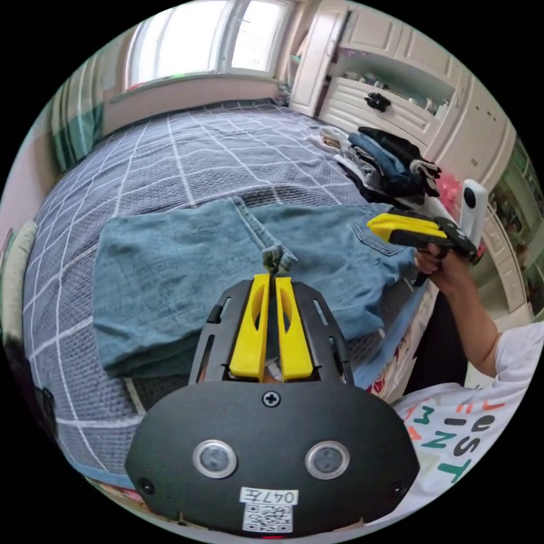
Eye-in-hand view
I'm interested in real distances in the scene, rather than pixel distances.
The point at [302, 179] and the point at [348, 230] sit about 22.4 centimetres from each other.
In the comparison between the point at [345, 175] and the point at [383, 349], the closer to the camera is the point at [383, 349].
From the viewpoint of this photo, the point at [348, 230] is 28.9 centimetres away.
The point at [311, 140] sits 58.1 centimetres from the camera.
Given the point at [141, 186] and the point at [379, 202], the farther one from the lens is the point at [379, 202].
